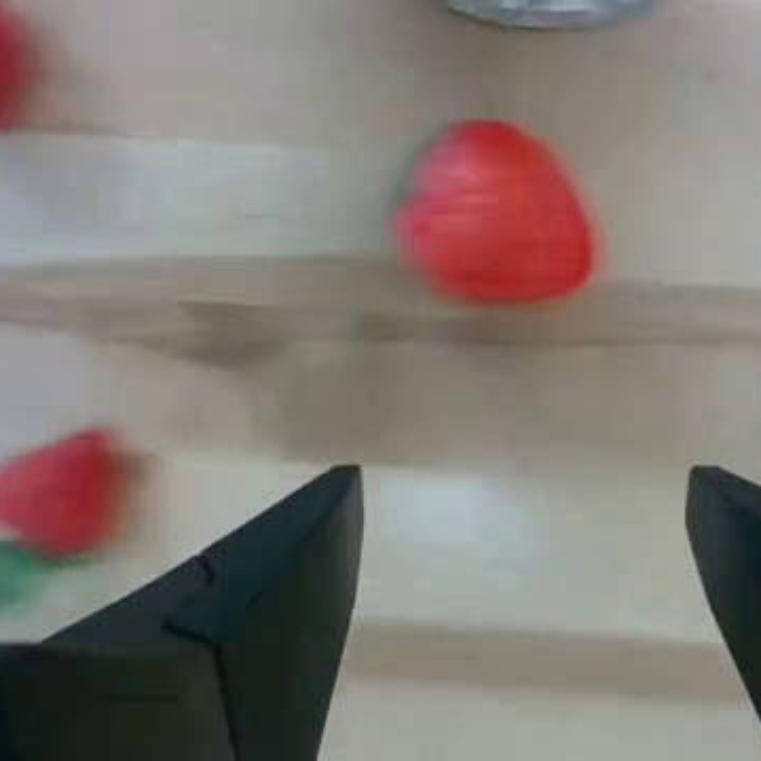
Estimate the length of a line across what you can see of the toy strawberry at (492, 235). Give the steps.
Physical size: about 4.3 cm
Endpoints: (492, 119), (492, 303)
Apparent size = 303 - 119 = 184 px
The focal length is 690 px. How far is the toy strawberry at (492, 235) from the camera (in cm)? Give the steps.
Depth = focal length * physical size / apparent size = 690 * 4.3 / 184 = 16.1 cm
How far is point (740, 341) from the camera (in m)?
0.190
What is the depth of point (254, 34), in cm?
18.9
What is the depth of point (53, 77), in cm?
19.1
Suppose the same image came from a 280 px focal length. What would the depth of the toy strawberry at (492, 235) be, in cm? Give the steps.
Depth = focal length * physical size / apparent size = 280 * 4.3 / 184 = 6.5 cm
